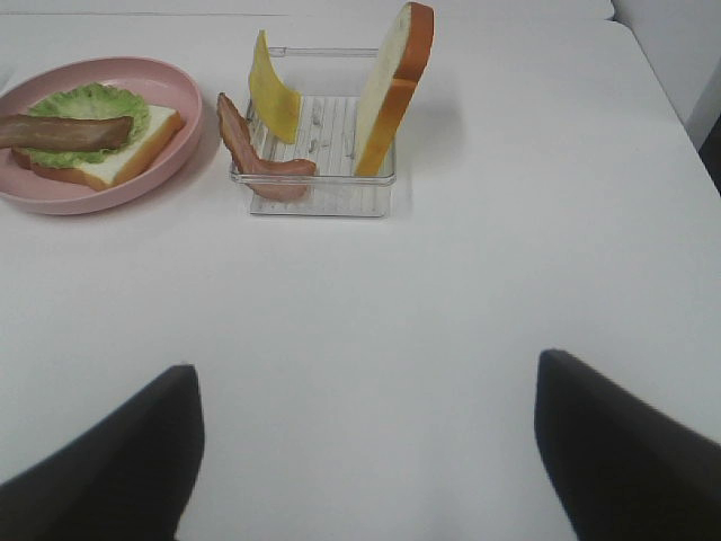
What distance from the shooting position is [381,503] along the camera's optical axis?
32.8 centimetres

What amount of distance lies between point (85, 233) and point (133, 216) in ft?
0.130

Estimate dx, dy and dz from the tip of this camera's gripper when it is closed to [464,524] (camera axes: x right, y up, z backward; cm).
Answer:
(5.8, -12.3, -19.9)

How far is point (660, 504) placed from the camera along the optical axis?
76mm

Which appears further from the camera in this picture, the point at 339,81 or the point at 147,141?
the point at 339,81

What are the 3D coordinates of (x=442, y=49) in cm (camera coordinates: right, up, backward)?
(9.2, 22.7, -63.8)

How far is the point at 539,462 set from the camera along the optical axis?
1.121ft

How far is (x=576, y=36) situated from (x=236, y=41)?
0.390 m

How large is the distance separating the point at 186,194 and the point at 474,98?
301mm

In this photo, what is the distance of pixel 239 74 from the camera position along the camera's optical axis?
2.003 ft

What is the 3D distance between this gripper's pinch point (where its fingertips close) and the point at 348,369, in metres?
0.269

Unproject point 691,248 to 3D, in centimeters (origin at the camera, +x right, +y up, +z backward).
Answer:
(26.0, 0.1, -44.8)

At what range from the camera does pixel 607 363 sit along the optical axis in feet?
1.259

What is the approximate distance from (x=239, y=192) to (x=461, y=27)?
1.149 ft

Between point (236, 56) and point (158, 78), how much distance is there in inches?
3.74

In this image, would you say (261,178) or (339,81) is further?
(339,81)

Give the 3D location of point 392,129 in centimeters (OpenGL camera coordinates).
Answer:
(2.6, 9.7, -45.4)

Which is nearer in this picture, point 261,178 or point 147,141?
point 261,178

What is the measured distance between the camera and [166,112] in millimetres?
532

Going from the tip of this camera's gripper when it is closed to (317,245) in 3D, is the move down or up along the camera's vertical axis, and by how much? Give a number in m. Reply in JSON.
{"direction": "up", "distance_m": 0.035}

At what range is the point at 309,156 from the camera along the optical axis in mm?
527

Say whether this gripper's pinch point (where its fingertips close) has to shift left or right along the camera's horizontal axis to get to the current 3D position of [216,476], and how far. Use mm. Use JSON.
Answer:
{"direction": "left", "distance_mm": 87}

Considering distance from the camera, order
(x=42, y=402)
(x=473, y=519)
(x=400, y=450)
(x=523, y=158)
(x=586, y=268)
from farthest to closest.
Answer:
1. (x=523, y=158)
2. (x=586, y=268)
3. (x=42, y=402)
4. (x=400, y=450)
5. (x=473, y=519)

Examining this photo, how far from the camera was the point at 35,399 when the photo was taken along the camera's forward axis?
37.4 centimetres

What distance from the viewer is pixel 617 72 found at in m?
0.600

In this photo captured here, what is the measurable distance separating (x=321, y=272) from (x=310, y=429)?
0.126 meters

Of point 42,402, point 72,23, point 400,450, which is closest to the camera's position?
point 400,450
